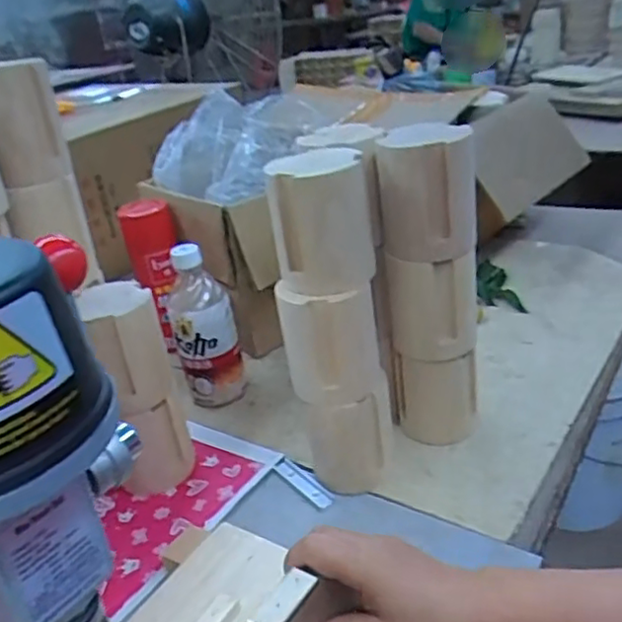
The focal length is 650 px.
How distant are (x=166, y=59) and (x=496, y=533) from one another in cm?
136.4

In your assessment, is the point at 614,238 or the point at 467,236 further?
the point at 614,238

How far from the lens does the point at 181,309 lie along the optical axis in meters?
0.690

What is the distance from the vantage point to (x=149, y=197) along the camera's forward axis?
83.6 cm

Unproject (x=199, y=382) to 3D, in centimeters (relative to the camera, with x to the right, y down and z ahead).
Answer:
(-12.6, 8.1, 73.6)

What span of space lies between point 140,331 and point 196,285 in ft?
0.471

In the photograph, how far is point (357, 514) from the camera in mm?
576

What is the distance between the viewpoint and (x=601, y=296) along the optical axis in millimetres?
874

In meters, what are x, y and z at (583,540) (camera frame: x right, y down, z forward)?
(0.572, 0.481, 1.359)

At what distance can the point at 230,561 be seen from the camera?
50.3 centimetres

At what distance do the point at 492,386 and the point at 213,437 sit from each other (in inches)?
12.21

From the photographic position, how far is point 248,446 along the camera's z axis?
0.681 meters

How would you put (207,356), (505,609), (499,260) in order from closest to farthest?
(505,609)
(207,356)
(499,260)

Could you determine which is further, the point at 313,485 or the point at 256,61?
the point at 256,61

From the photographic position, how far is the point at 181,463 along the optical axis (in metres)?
0.645

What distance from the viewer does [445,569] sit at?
1.291ft

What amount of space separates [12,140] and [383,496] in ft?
1.467

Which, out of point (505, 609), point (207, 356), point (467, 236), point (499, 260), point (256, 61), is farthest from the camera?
point (256, 61)

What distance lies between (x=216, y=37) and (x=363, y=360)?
1.309m

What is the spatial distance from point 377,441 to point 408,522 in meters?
0.073

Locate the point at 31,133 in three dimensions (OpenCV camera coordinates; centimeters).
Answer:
(-23.7, -15.0, 55.0)

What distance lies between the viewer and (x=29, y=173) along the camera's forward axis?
55.8cm

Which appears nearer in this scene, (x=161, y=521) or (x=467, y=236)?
(x=467, y=236)
